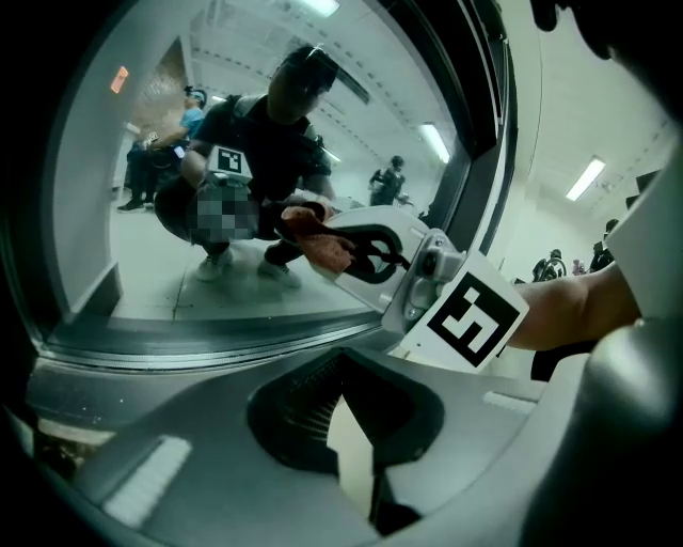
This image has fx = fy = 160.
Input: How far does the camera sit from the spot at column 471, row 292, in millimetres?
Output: 96
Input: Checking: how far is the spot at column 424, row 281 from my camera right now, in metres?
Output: 0.124
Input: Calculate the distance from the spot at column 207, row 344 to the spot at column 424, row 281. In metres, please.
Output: 0.323
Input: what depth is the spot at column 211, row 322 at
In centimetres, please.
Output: 25.1
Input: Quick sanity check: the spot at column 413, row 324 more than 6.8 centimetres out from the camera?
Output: Yep.
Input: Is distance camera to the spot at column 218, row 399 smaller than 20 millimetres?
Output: Nope.
